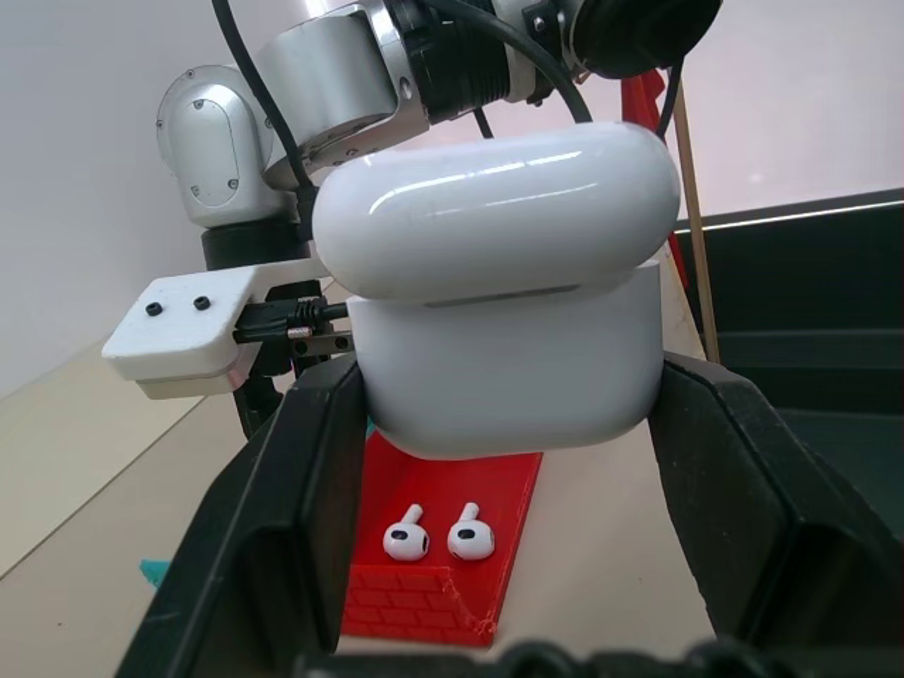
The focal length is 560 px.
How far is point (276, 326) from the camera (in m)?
0.18
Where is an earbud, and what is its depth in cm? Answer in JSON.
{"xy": [472, 543], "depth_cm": 20.9}
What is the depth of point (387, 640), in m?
0.19
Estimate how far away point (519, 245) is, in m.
0.07
